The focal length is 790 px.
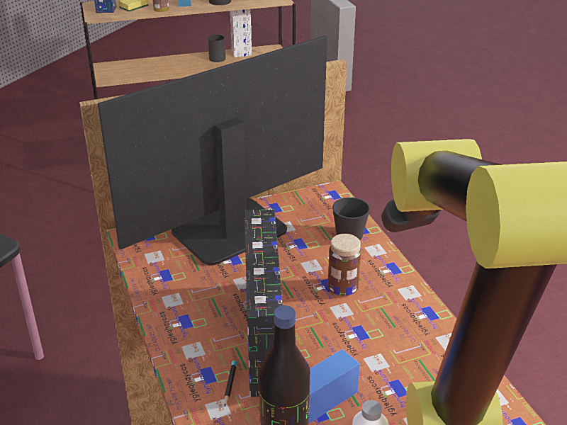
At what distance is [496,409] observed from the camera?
1154 millimetres

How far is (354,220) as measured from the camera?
1.688 meters

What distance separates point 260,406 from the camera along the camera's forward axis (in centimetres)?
119.6

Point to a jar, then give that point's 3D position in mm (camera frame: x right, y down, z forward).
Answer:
(344, 264), at (118, 101, 1538)

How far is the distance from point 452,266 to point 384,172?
706 millimetres

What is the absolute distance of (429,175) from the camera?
3.699 feet

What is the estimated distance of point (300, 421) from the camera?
3.900 feet

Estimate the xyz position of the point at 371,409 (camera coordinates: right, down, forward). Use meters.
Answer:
(0.133, 0.298, 1.197)

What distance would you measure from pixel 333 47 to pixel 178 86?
2751mm

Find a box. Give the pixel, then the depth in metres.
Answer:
(261,287), 1.323 metres

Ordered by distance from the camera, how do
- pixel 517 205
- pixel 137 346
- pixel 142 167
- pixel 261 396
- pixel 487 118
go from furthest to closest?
pixel 487 118
pixel 137 346
pixel 142 167
pixel 261 396
pixel 517 205

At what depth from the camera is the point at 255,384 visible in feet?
4.438

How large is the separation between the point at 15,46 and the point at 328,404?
11.628 ft

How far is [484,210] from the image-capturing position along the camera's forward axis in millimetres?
829

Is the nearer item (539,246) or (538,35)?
(539,246)

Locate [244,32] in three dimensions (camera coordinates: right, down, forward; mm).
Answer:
(-160, -748, 3282)

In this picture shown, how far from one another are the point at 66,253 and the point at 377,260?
5.719 ft

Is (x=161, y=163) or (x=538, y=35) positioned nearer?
(x=161, y=163)

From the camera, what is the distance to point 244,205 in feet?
5.634
